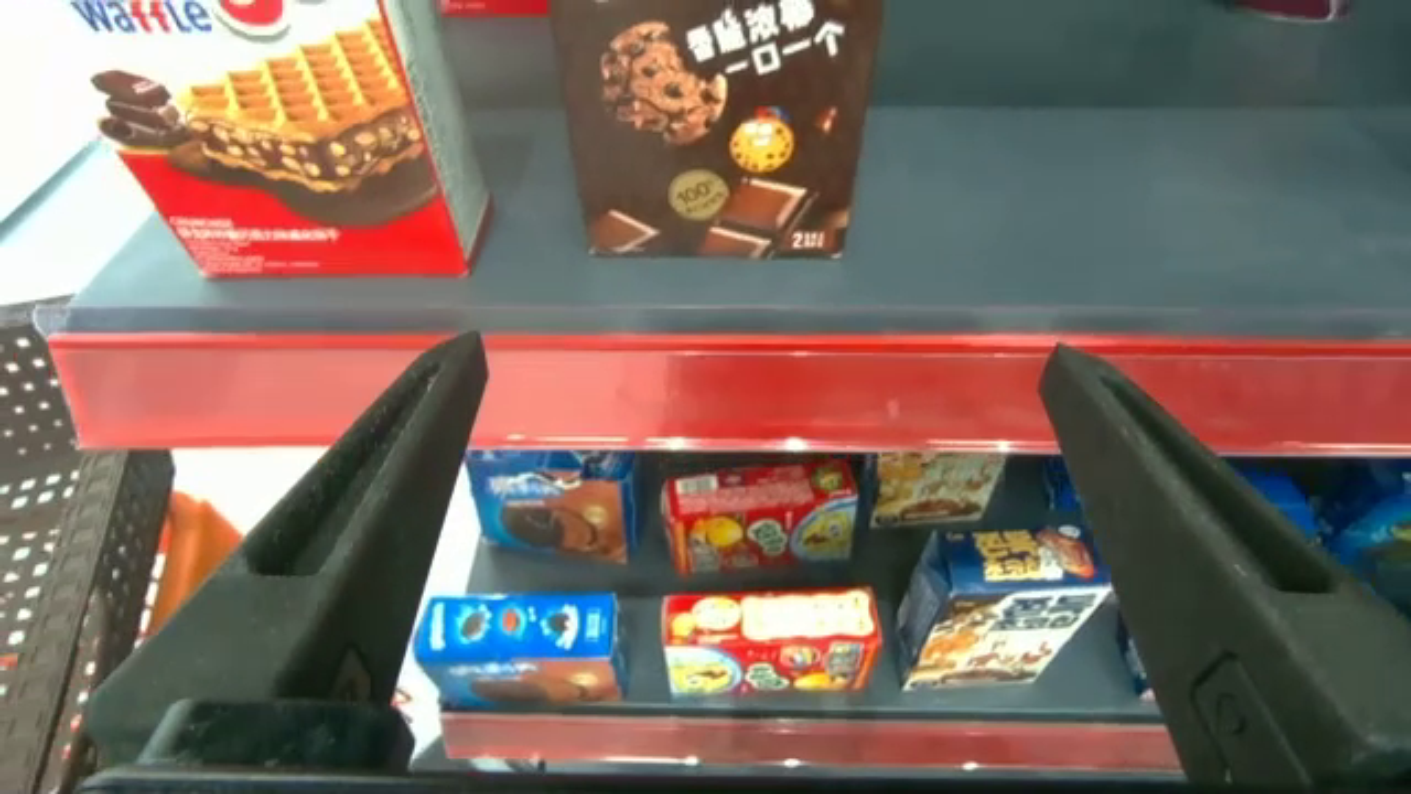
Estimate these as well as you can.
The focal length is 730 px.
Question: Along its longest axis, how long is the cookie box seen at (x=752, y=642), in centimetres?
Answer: 12.6 centimetres end to end.

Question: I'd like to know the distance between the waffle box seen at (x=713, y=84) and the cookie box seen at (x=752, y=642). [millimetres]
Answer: Looks like 325 millimetres.

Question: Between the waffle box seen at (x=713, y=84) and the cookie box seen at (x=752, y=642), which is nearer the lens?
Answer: The waffle box is closer.

